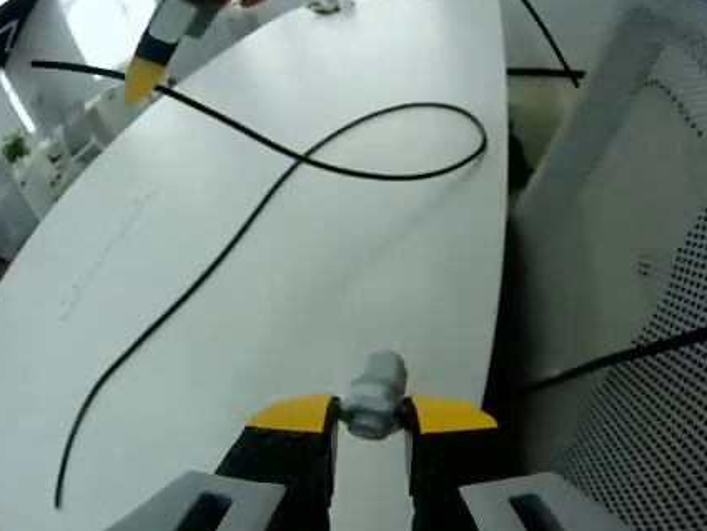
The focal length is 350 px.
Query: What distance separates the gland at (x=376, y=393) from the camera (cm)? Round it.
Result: approx. 12 cm
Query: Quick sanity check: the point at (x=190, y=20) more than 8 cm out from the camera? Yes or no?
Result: yes
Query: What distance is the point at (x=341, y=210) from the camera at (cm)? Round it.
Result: approx. 37 cm
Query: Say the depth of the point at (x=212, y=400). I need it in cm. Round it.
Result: approx. 27 cm
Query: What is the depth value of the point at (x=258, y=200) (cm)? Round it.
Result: approx. 43 cm
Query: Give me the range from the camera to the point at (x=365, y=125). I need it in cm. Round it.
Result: approx. 48 cm
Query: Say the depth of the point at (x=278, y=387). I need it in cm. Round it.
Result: approx. 26 cm
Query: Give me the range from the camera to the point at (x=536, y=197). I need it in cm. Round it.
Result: approx. 26 cm
